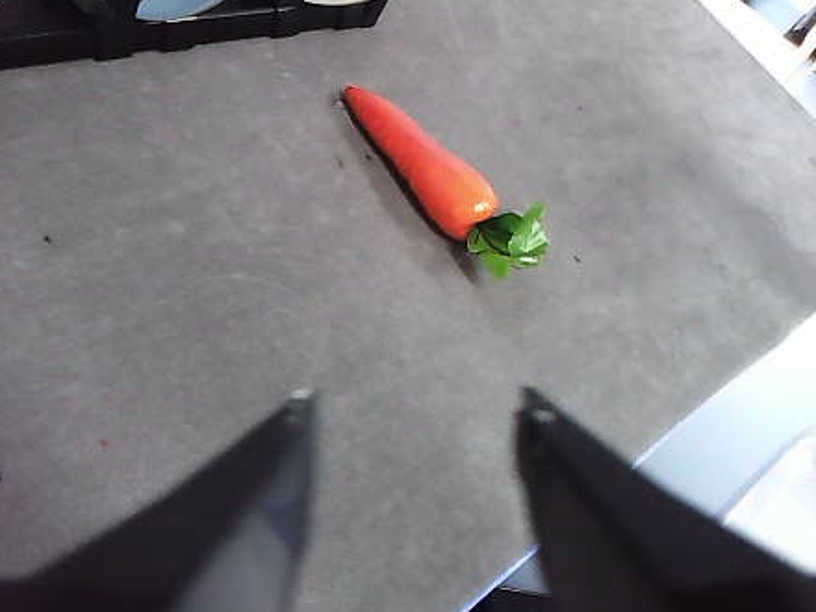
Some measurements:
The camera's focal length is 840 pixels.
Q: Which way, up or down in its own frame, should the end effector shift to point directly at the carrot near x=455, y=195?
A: down
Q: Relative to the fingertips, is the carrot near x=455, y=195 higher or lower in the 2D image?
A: higher
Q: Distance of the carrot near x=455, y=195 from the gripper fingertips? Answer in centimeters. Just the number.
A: 40.7
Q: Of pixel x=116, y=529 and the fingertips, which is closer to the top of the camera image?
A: the fingertips
